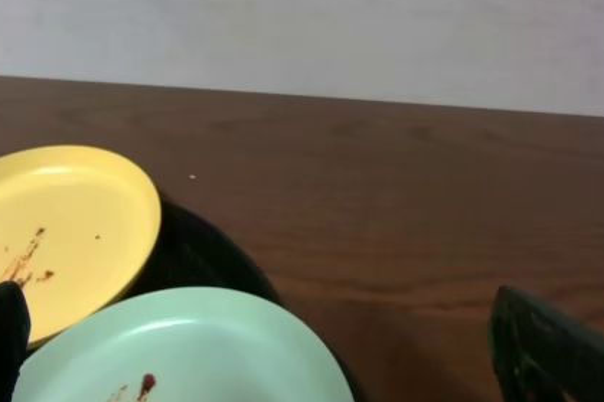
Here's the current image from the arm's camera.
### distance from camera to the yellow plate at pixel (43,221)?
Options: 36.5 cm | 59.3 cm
36.5 cm

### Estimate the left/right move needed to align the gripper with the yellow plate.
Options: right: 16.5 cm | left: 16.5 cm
left: 16.5 cm

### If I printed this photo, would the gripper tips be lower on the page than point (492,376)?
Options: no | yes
no

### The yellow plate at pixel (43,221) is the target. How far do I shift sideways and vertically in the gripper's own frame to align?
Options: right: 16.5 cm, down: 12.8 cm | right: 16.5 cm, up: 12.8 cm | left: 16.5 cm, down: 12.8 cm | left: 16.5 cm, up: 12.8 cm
left: 16.5 cm, down: 12.8 cm

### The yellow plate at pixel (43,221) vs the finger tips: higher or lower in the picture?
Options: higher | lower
higher

